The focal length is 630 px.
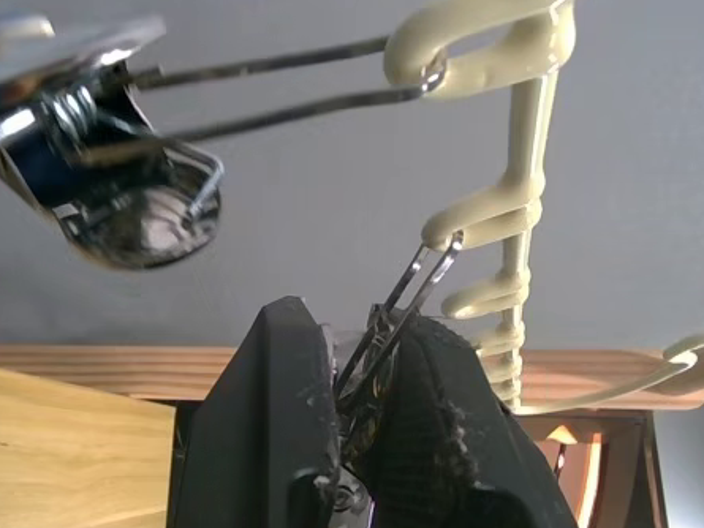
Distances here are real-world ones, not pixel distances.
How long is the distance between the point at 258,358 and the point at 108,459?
0.331 m

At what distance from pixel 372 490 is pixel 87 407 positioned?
0.286 metres

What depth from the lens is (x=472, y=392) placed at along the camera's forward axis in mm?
76

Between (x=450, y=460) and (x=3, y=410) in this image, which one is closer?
(x=450, y=460)

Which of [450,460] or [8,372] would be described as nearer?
[450,460]

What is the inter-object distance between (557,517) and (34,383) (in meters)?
0.271

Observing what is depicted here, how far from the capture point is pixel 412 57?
110 mm

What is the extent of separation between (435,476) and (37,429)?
0.278 metres

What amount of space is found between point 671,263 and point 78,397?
0.493 metres

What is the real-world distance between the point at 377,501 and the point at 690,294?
56.6 centimetres

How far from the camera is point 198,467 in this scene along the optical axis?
0.067m

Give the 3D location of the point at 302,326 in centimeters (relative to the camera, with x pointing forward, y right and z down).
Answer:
(8.5, -0.7, 0.8)

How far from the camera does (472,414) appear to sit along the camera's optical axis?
0.072 meters

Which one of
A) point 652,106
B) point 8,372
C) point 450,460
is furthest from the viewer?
point 652,106

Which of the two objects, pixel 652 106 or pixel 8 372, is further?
pixel 652 106

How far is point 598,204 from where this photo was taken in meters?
0.590

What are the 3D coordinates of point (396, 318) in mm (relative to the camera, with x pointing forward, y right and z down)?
(96, 6, 8)

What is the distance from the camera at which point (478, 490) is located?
0.064 m

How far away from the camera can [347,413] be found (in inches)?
3.40

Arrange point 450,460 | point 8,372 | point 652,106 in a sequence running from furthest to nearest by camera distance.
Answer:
point 652,106
point 8,372
point 450,460

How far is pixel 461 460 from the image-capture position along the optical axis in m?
0.066

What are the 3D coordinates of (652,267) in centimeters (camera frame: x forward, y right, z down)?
(56.9, 25.9, 0.4)

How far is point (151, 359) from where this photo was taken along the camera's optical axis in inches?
18.22
